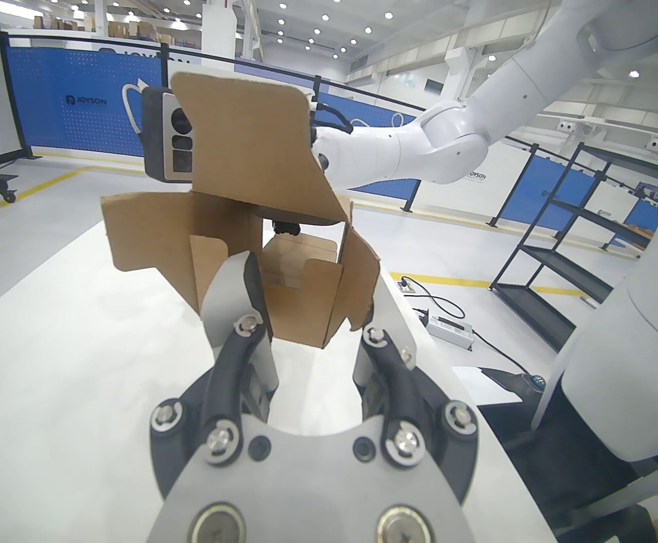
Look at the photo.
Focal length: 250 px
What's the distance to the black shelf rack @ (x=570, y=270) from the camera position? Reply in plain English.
The black shelf rack @ (x=570, y=270) sits about 4.7 ft away.
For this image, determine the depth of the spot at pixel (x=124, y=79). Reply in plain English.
The depth is 6.8 ft.
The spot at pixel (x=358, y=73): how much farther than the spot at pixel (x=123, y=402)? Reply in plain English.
Roughly 16.6 ft farther from the camera.
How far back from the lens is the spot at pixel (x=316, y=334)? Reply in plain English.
Its depth is about 0.5 ft.
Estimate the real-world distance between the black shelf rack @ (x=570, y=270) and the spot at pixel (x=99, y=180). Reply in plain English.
About 12.3 ft, straight-line.
